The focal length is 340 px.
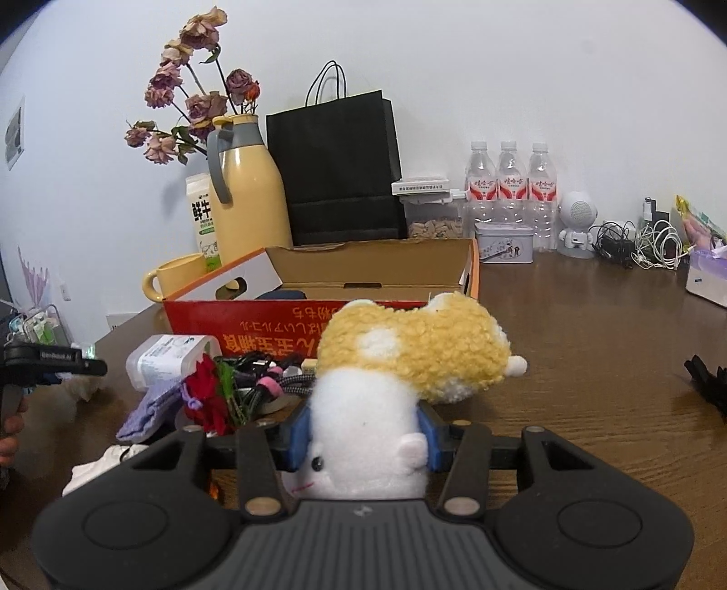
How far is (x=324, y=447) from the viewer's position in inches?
4.29

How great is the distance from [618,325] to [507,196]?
36.6 centimetres

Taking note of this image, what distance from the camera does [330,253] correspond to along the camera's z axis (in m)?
0.495

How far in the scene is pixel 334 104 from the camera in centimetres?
52.9

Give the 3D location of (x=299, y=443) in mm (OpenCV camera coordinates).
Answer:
(-20, 36, 100)

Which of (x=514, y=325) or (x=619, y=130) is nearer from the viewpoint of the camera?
(x=514, y=325)

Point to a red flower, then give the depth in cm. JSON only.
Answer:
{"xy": [207, 395], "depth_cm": 18.3}

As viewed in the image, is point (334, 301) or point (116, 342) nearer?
point (334, 301)

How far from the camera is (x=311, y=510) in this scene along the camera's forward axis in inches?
2.16

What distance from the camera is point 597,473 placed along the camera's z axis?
5.7 cm

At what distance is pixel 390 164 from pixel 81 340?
5.592 feet

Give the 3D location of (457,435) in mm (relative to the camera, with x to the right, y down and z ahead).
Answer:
(28, 33, 96)

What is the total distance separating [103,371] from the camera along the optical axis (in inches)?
10.60

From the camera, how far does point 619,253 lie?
52.2cm

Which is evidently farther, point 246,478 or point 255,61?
point 255,61

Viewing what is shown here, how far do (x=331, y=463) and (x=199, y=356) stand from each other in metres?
0.227

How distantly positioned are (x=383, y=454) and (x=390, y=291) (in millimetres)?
374

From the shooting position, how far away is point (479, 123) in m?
0.570
